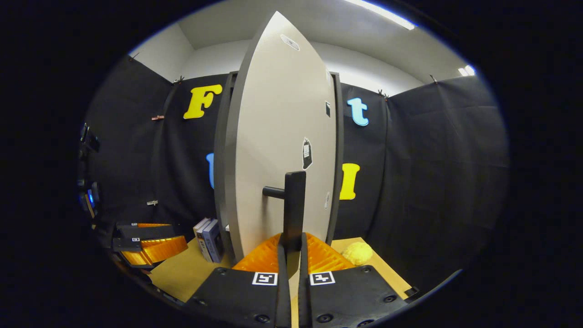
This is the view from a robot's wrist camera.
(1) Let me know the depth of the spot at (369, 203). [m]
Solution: approx. 1.097 m
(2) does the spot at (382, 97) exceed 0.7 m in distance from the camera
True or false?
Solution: true
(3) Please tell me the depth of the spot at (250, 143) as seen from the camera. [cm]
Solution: approx. 11.0 cm
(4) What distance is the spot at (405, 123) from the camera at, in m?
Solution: approx. 0.892 m
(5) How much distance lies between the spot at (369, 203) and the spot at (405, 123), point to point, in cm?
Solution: approx. 83.7 cm
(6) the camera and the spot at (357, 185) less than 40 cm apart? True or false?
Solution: false
